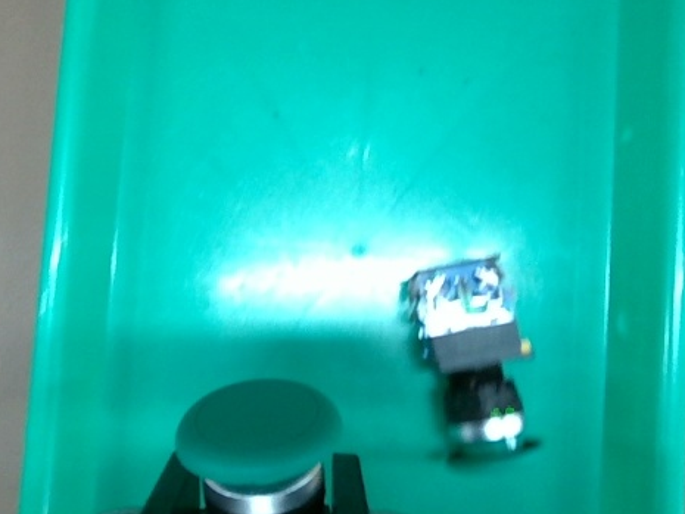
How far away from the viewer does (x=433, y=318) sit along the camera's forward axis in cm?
21.5

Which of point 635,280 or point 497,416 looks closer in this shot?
point 497,416

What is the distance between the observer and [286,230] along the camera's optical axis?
244mm

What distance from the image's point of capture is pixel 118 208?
9.52 inches

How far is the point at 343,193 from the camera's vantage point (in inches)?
9.70

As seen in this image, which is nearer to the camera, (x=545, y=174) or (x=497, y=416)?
(x=497, y=416)

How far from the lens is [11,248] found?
0.240 meters

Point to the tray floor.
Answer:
[273, 146]

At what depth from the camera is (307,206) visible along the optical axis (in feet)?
0.805

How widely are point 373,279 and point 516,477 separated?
0.333 feet

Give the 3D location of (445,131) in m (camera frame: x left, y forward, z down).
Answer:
(-0.044, 0.250, -0.054)

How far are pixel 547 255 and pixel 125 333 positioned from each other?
7.17 inches

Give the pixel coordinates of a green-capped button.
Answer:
(258, 433)

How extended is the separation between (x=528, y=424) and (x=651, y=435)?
4.5cm

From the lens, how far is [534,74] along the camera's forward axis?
0.254m

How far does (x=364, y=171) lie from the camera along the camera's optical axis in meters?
0.248

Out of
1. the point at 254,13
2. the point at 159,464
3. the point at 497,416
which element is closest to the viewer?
the point at 497,416

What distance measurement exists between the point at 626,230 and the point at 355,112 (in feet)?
0.404

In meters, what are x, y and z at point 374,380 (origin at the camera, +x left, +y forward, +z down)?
(-0.013, 0.239, 0.052)
